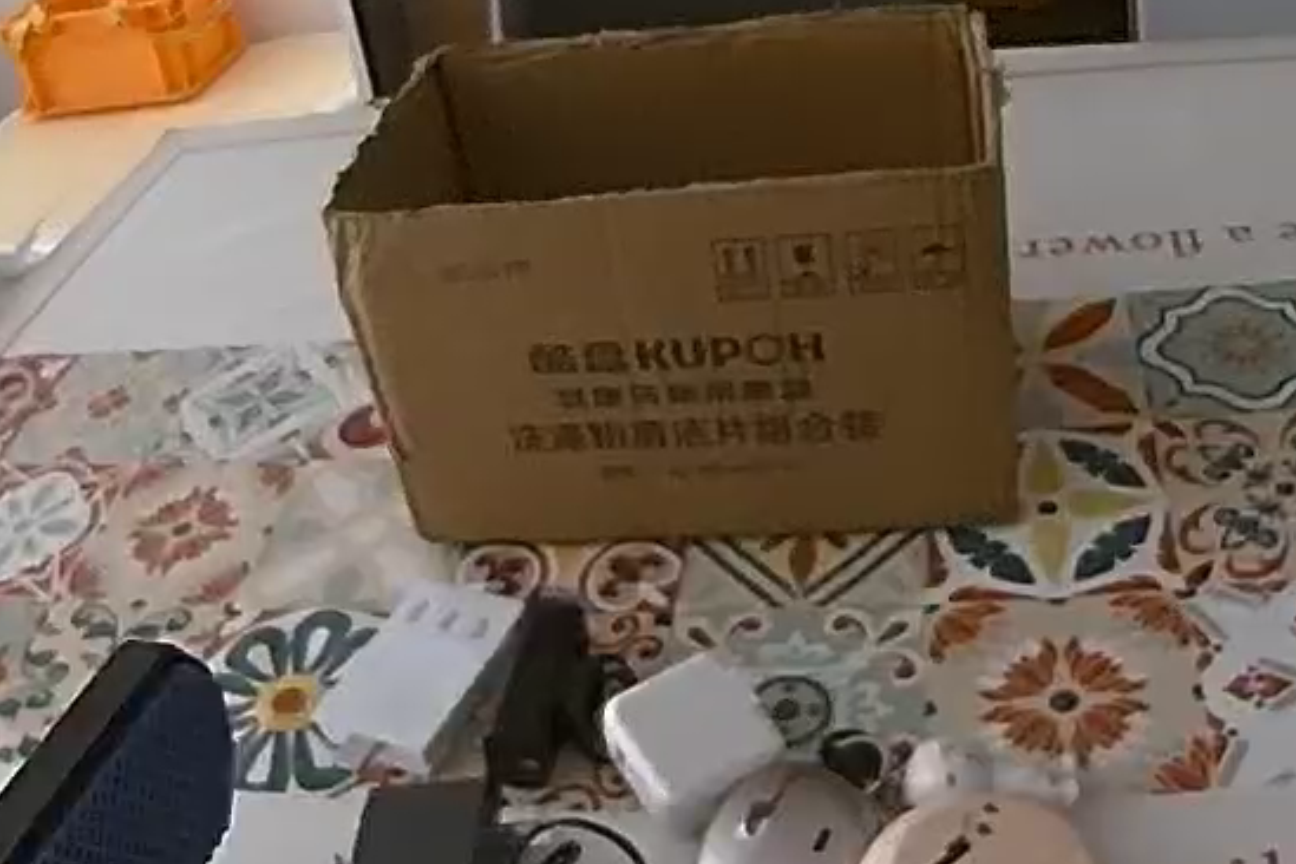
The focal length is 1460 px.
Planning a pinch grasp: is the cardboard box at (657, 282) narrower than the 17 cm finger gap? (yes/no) no
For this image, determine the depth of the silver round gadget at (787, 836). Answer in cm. 38.4 cm or so.
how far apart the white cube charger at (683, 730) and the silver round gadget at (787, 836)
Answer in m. I get 0.051 m.
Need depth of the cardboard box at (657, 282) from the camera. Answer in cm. Depth: 48.0 cm.
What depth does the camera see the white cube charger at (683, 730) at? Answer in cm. Its depth is about 41.9 cm.
